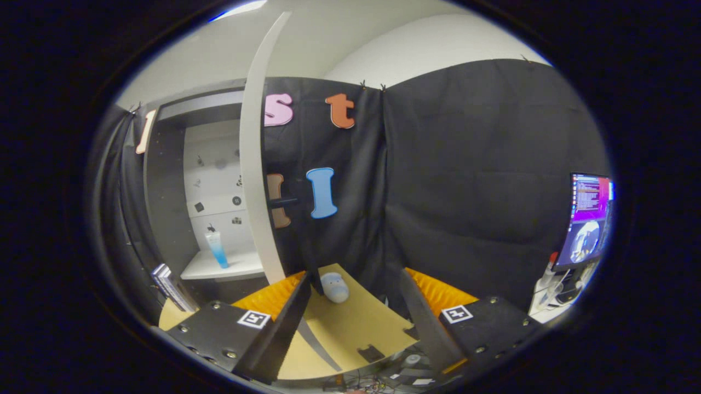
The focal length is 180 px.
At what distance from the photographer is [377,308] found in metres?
0.66

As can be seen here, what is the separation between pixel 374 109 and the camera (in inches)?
42.68

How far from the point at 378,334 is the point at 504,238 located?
0.72 metres

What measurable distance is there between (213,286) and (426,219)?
1.19 meters

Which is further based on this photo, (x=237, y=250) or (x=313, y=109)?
(x=313, y=109)

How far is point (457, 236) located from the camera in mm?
823

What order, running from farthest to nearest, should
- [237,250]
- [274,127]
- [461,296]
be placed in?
1. [274,127]
2. [237,250]
3. [461,296]

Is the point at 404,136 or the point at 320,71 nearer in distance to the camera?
the point at 404,136

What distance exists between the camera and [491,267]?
64.8cm

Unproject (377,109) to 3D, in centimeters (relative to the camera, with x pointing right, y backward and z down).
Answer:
(16.1, -109.2, -76.4)

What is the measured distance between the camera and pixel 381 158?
1171 mm

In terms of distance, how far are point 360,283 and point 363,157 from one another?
104.2 cm

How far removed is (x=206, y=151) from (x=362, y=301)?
1.05 meters

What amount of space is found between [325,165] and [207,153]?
64.5cm

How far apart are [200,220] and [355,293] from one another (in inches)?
32.16

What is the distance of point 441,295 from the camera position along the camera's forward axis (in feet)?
0.32

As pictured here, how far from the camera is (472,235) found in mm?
748

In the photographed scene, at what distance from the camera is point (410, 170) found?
101.8 cm

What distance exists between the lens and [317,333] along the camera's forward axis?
49.0 cm

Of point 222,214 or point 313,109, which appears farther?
point 313,109

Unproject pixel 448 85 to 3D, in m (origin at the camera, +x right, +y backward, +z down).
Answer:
(0.501, -0.650, -0.723)

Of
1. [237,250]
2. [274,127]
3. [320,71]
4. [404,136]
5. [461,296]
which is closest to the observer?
[461,296]

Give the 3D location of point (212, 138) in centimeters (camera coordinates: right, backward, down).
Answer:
(-62.1, -55.1, -32.8)
